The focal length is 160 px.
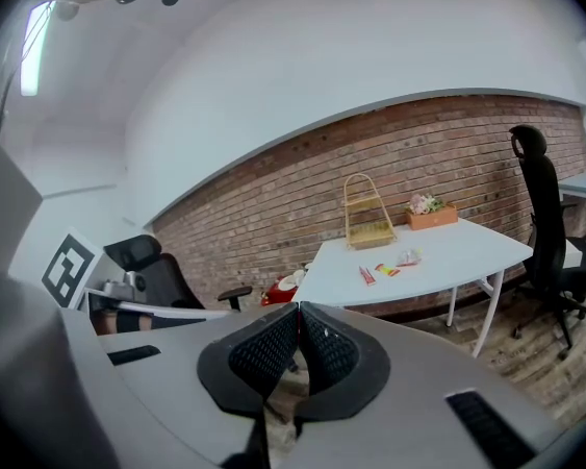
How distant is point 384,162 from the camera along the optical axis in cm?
75.4

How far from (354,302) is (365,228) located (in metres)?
0.558

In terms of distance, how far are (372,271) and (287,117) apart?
2.830ft

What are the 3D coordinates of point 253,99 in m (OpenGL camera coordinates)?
(-0.249, 0.816, -0.758)

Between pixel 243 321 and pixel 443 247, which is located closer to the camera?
pixel 243 321

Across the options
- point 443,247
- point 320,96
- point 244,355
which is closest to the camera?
point 244,355

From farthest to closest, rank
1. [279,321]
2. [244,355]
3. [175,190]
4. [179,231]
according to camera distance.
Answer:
[179,231], [175,190], [279,321], [244,355]

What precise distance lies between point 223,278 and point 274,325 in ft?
5.328

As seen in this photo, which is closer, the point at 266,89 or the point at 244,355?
the point at 244,355

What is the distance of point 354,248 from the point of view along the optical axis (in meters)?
0.740

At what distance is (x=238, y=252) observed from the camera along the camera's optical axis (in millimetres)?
1311

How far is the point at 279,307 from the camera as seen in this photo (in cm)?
10.0

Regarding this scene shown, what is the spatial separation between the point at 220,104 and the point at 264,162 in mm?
530

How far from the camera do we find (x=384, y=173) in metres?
0.772

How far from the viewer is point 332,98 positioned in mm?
632

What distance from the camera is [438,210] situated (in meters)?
0.587

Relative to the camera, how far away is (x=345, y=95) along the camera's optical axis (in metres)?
0.606

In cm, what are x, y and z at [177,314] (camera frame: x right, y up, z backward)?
(-8.5, -5.9, -9.5)

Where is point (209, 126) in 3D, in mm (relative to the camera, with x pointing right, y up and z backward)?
(-602, 760, -910)

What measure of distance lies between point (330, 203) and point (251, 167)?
2.033 feet

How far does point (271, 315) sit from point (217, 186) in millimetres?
1363

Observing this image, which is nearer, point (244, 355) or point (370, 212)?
point (244, 355)

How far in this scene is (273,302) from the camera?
3.504 feet
